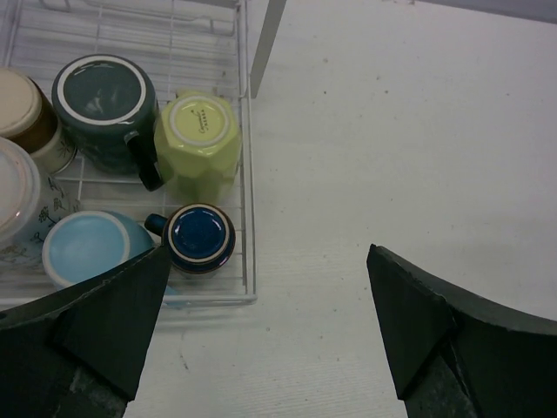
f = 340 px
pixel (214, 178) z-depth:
31 centimetres.
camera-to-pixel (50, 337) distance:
7 centimetres.
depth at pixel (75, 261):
24 centimetres.
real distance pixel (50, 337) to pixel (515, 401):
10 centimetres.
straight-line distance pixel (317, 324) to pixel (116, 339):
34 centimetres.
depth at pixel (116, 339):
10 centimetres.
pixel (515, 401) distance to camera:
6 centimetres.
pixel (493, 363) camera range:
7 centimetres.
